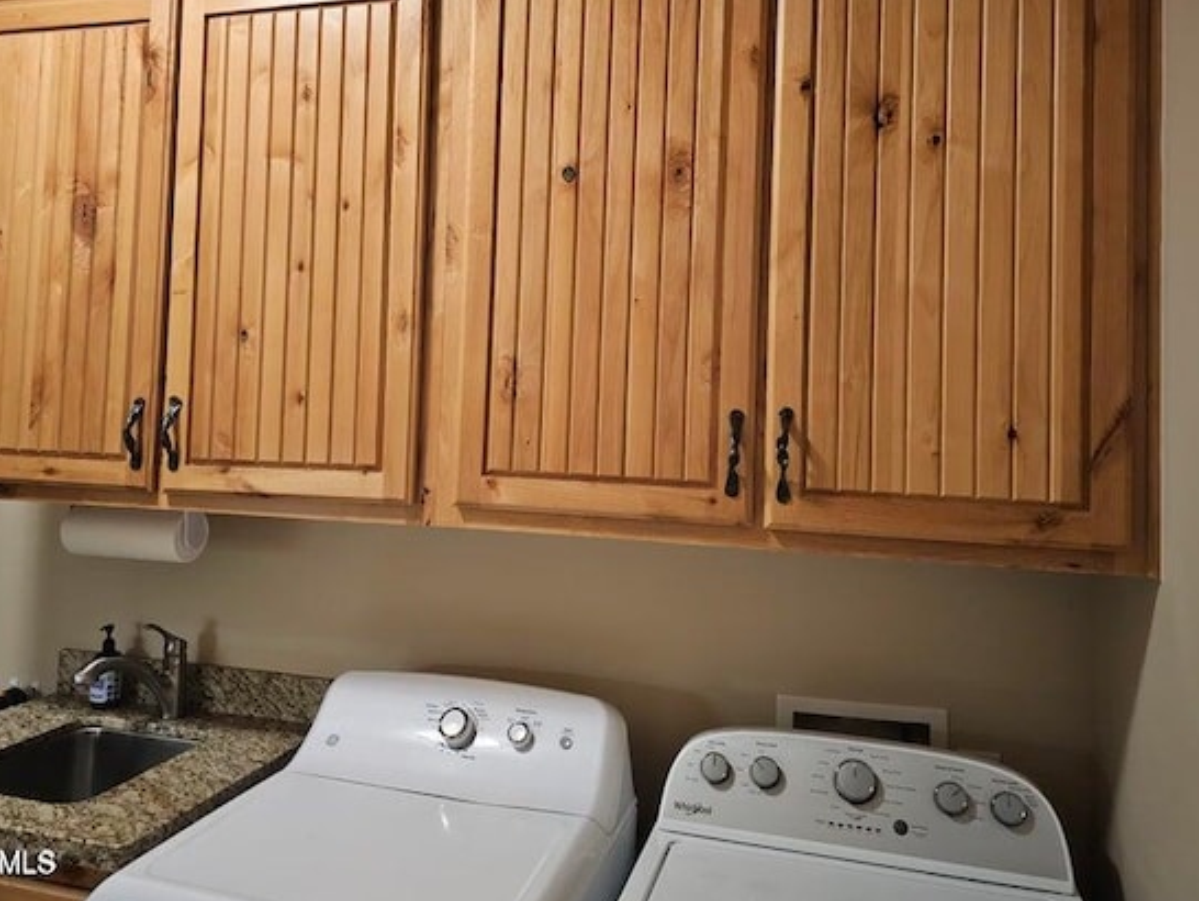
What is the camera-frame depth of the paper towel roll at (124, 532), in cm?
189.6
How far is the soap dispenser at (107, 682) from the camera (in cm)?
197.5
